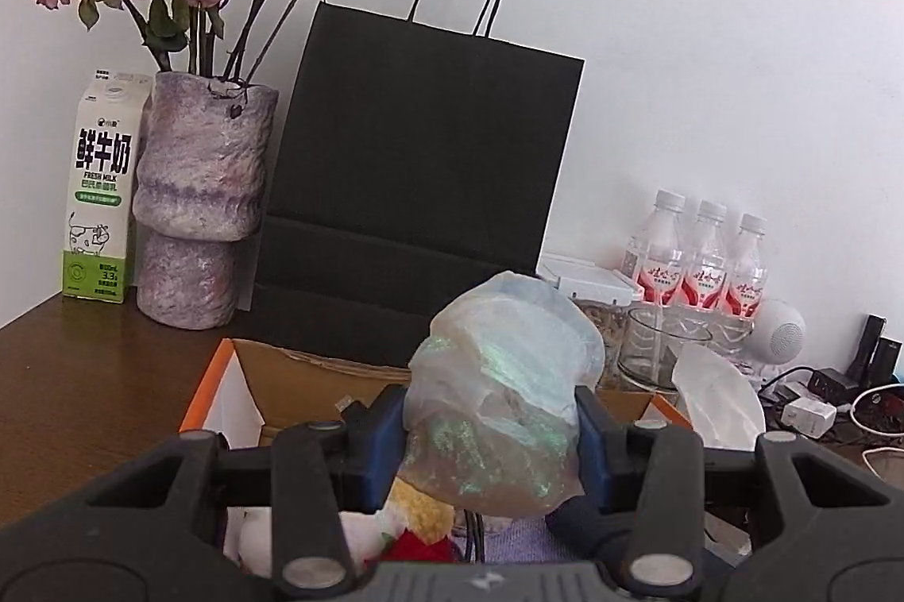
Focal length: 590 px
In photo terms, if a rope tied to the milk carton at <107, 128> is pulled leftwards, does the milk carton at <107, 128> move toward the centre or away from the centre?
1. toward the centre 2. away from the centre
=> 2
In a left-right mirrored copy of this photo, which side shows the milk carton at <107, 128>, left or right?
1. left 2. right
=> 2
